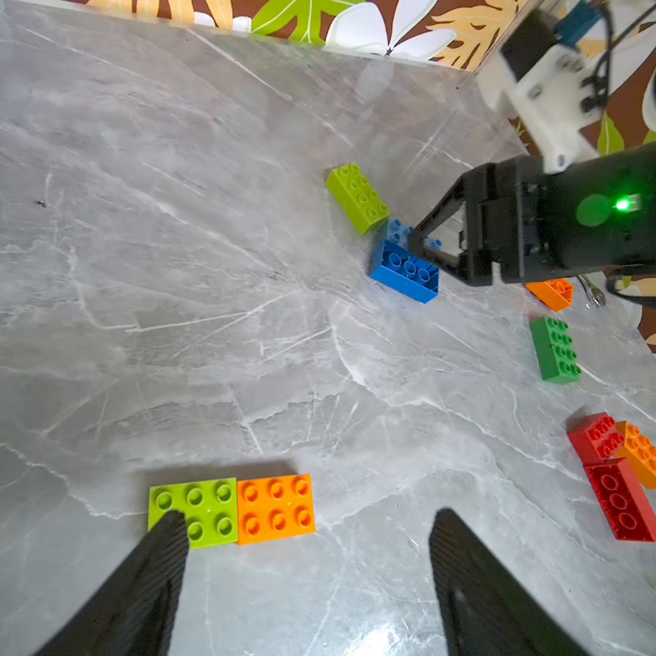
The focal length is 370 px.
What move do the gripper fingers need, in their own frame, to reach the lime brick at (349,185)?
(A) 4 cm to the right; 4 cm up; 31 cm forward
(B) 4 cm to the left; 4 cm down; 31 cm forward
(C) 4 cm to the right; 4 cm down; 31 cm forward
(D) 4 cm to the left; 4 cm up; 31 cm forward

(A)

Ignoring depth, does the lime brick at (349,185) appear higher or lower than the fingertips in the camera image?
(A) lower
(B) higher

(B)

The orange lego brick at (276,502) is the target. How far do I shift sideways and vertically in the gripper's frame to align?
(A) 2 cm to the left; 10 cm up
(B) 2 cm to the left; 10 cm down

(B)

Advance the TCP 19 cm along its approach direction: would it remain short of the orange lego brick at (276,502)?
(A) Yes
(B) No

(B)

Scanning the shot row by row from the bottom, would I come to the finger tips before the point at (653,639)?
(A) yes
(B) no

(B)

